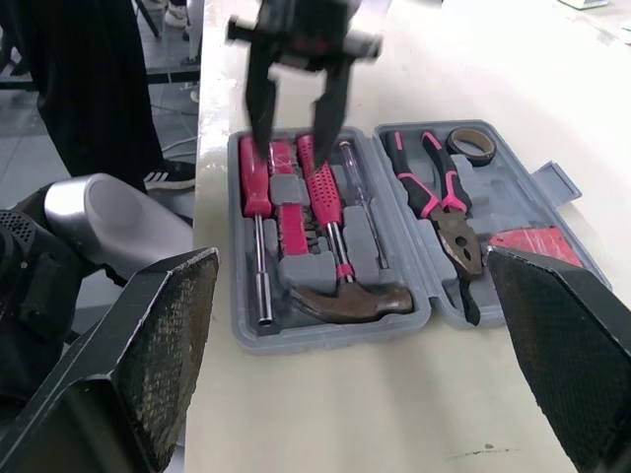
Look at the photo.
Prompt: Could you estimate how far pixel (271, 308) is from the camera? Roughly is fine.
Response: 23 centimetres

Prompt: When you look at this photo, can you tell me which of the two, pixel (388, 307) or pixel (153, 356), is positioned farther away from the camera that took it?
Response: pixel (388, 307)

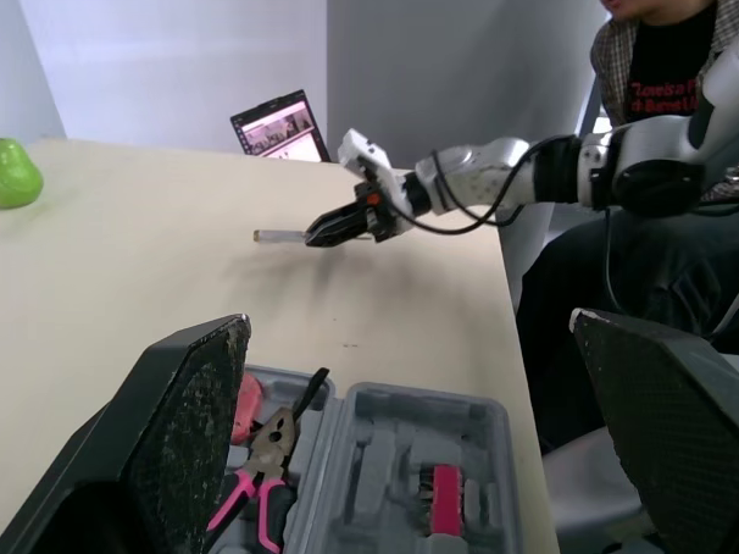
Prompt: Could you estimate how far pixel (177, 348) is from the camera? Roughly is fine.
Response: 7 centimetres

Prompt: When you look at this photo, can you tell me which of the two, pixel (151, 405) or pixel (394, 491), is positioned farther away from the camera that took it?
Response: pixel (394, 491)

